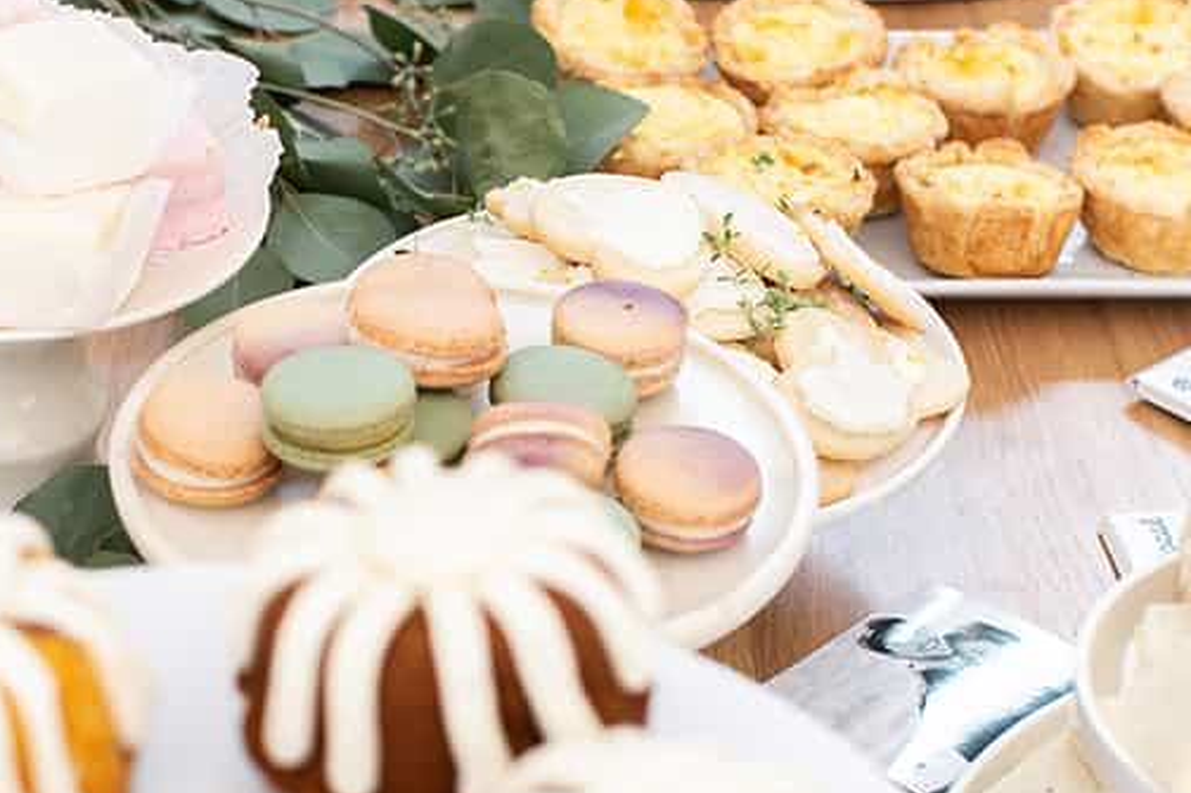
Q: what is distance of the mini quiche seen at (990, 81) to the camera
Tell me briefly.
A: From the viewpoint of this photo, the mini quiche seen at (990, 81) is 1.51 m away.
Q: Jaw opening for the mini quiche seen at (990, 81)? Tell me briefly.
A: The mini quiche seen at (990, 81) is roughly 0.06 m across.
